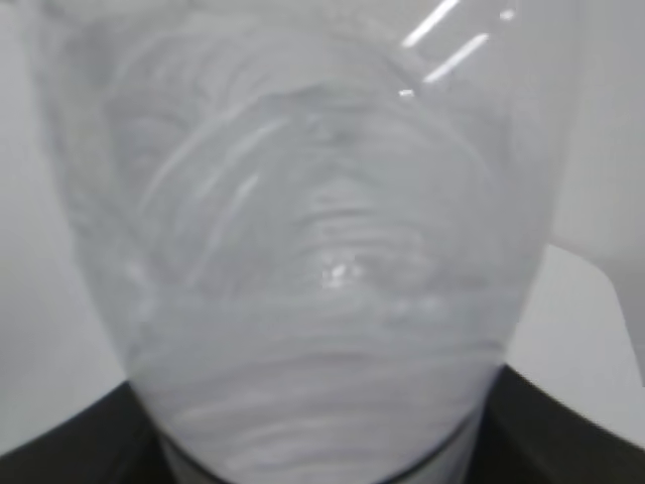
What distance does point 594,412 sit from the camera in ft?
1.187

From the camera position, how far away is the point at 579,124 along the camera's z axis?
0.422 metres

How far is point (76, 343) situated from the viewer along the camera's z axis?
0.883 ft

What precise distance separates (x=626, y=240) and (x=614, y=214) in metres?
0.034

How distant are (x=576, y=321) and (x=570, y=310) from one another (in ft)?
0.039

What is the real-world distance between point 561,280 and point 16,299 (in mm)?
436

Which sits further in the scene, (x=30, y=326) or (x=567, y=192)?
(x=567, y=192)

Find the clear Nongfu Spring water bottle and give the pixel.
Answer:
(323, 253)

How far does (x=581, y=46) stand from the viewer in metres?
0.377

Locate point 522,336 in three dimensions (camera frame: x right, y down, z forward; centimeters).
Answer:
(15.7, 8.9, 39.4)

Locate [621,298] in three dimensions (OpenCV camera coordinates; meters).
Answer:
(0.309, 0.078, 0.520)

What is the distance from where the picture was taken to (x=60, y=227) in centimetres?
32.0

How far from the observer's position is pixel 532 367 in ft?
1.224

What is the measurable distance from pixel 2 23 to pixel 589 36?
1.641 ft

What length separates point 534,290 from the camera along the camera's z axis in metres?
0.440

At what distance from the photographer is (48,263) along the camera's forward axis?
0.298 metres

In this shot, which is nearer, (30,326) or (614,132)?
(30,326)

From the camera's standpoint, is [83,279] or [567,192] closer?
[83,279]
